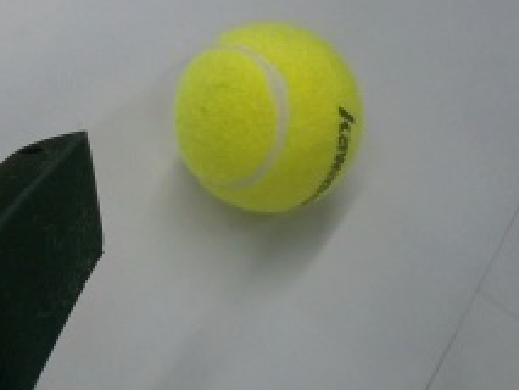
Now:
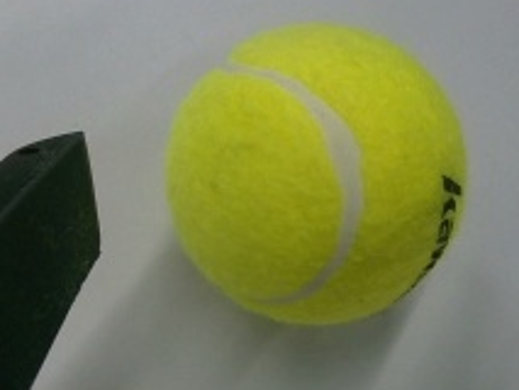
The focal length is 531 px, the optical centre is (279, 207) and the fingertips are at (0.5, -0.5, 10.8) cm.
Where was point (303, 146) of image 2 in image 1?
[255, 83]
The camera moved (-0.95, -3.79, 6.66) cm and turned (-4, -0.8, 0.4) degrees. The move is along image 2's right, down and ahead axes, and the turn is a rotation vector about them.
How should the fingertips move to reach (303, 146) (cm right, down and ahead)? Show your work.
In image 1: (255, 83)
Lens distortion: small
Without the rotation = (255, 83) rotated by (4, 0.8, -0.4) degrees = (261, 43)
Parallax in y = 43 - 146 = -103 px
Pixels from centre = 43 - 207 = -164 px
Depth = (focal length * move down - pixels from centre * move ahead) / parallax = (531 * (-3.79) - (-164) * 6.66) / (-103) = (-2012.49 - (-1092.24)) / (-103) = -920.25 / (-103) = 8.9 cm
Right of the camera = (x - centre x) * depth / focal length = (303 - 279) * 8.9 / 531 = 0.4 cm
Down from the camera = (y - centre y) * depth / focal length = (146 - 207) * 8.9 / 531 = -1.0 cm
Offset = (right, down, depth) - fingertips = (0.4, -1.0, 8.9) - (0.5, -0.5, 10.8) = (-0.1, -0.5, -1.9) cm
Is that point where the fingertips would close? maybe
